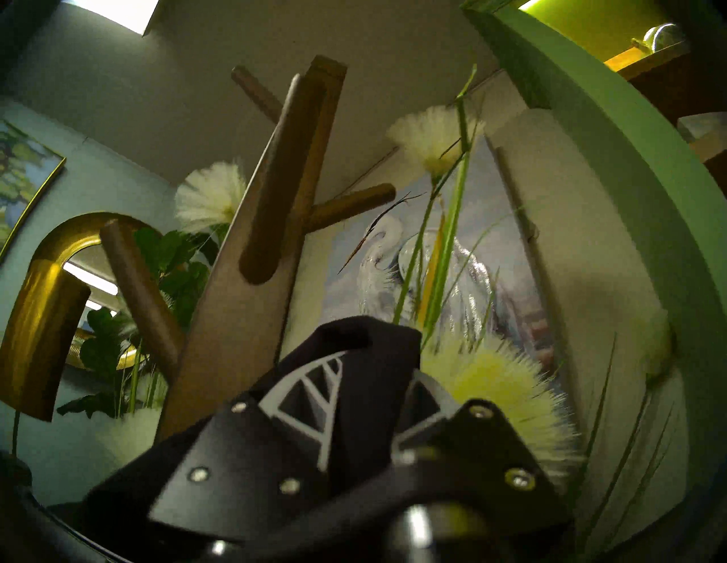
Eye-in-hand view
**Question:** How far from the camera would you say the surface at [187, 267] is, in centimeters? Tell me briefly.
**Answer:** Along the camera's viewing axis, the surface at [187, 267] is 103.8cm out.

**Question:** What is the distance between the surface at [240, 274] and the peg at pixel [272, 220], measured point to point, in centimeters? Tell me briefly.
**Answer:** Going straight from the surface at [240, 274] to the peg at pixel [272, 220] covers 4.4cm.

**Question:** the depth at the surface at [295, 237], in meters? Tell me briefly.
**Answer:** Along the camera's viewing axis, the surface at [295, 237] is 0.226m out.

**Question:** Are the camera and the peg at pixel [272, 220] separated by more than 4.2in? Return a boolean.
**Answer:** True

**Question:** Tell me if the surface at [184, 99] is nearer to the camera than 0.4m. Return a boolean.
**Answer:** False

